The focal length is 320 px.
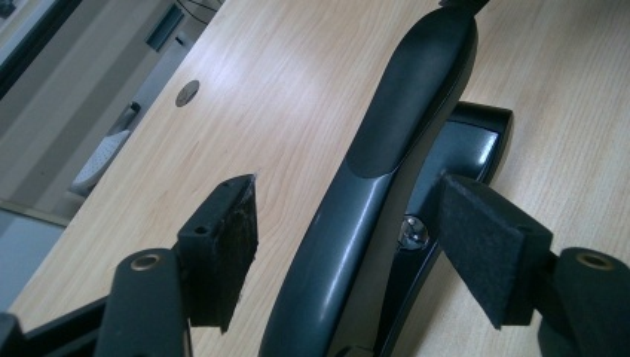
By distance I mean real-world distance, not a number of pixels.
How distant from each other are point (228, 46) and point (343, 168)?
40.8 centimetres

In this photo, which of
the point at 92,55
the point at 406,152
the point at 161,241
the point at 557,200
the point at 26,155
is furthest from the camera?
the point at 92,55

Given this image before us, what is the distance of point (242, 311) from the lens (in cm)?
26.0

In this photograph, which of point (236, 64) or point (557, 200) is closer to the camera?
point (557, 200)

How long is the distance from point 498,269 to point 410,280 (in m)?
0.13

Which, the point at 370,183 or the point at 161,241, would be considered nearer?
the point at 370,183

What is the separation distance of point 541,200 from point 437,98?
10.5cm

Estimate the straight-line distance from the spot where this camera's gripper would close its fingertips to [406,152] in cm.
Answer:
4.4

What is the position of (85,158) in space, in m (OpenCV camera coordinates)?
(-0.939, -0.080, 1.305)

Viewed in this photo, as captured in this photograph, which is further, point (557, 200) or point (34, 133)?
point (34, 133)

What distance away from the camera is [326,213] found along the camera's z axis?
14.8 cm

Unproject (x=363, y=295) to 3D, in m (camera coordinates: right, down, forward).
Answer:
(0.021, 0.052, 0.143)

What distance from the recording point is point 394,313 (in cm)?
18.9

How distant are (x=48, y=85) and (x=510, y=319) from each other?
60.19 inches

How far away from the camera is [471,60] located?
5.84 inches

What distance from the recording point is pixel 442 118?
0.15m

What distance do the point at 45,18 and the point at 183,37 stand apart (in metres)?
1.25

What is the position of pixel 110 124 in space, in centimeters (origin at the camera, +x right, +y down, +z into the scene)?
(-86.8, -22.8, 135.7)

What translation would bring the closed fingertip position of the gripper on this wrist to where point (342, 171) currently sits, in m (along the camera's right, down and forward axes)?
(0.003, -0.010, 0.037)

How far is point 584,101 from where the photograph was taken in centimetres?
20.0

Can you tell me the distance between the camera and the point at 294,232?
0.882 feet

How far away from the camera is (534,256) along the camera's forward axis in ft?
0.22

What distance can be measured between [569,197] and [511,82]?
0.304 feet

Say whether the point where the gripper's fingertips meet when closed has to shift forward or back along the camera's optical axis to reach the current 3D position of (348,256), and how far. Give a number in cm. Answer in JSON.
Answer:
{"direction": "forward", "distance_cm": 2.2}

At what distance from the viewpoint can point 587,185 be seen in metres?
0.18

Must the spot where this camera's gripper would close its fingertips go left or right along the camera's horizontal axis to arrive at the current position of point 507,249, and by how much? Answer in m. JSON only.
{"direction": "right", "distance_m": 0.032}

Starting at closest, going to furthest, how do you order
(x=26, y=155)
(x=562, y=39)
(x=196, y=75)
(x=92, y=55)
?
(x=562, y=39)
(x=196, y=75)
(x=26, y=155)
(x=92, y=55)
